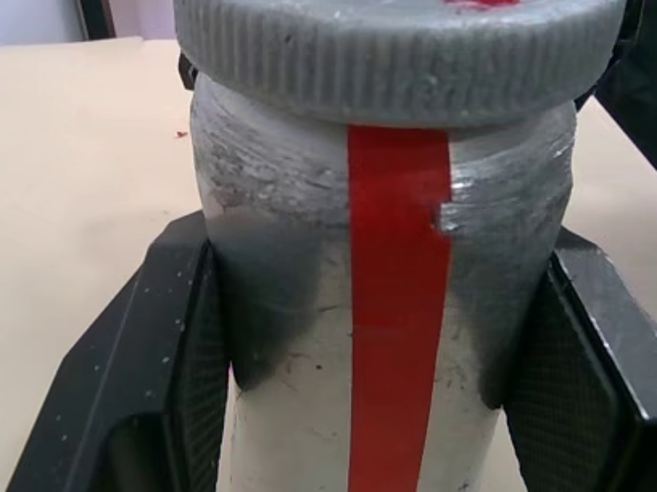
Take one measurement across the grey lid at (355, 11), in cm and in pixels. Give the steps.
Actual span ≈ 4.5 cm
Opposite edges: (174, 3), (619, 24)
Span in pixels = √((619 - 174)² + (24 - 3)²) = 445 px
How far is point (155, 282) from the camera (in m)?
0.072
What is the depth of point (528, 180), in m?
0.064
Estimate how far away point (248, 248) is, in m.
0.070
